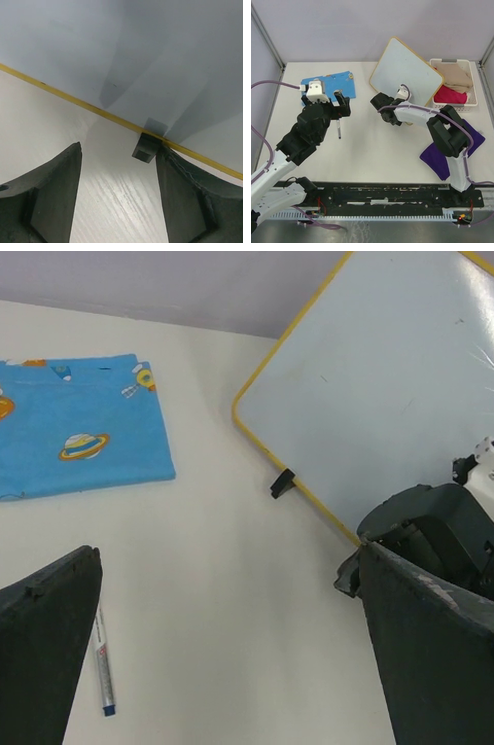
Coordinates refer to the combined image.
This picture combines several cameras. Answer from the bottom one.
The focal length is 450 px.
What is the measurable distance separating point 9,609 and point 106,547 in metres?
0.360

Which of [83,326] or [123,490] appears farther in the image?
[83,326]

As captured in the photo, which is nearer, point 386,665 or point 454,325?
point 386,665

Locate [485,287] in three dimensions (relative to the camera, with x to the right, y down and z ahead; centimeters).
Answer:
(21.8, -19.3, 41.0)

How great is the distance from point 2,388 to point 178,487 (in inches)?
8.91

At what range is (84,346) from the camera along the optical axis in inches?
22.03

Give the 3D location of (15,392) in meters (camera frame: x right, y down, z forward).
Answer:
(-0.259, -0.118, 0.487)

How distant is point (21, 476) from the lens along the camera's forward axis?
437 millimetres

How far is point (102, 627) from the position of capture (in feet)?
1.307

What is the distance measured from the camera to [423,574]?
0.113 m

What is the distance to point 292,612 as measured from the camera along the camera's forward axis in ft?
1.496

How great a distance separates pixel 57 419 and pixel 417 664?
47.1 cm

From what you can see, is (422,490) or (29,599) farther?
(422,490)

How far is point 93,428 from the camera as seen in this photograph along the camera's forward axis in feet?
1.608

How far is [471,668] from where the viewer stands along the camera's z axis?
0.260 ft

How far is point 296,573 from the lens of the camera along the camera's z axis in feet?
1.574

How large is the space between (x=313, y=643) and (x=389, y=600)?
0.348 metres
